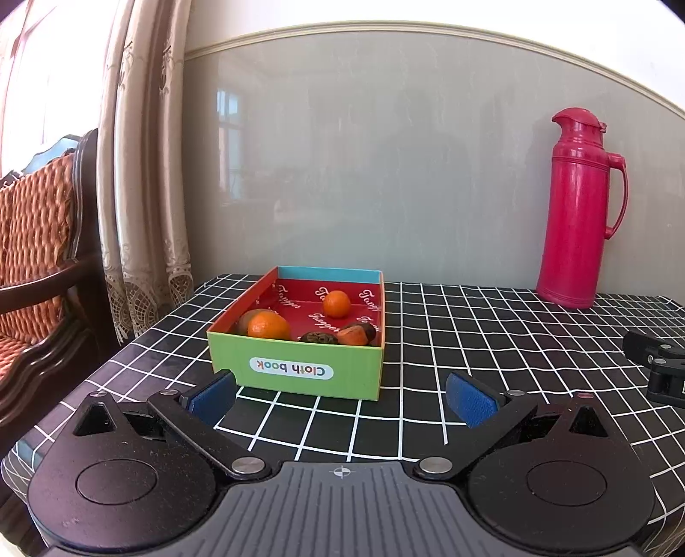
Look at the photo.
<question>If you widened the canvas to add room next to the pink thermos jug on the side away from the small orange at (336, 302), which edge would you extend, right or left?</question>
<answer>right</answer>
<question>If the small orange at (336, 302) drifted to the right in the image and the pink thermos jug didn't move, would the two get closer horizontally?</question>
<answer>yes</answer>
